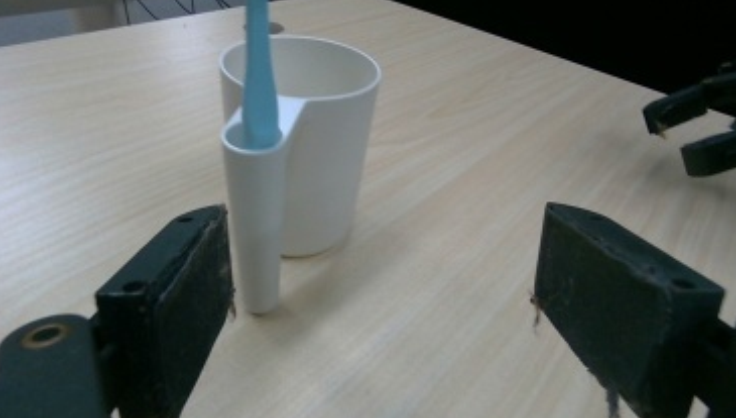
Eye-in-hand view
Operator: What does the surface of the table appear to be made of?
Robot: It appears to be light wood or a wood-grain laminate.
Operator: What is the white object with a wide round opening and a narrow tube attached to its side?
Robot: a cup with a built-in holder
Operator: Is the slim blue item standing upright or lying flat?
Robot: It is standing upright.
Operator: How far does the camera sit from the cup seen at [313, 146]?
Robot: It's about 18.9 cm away.
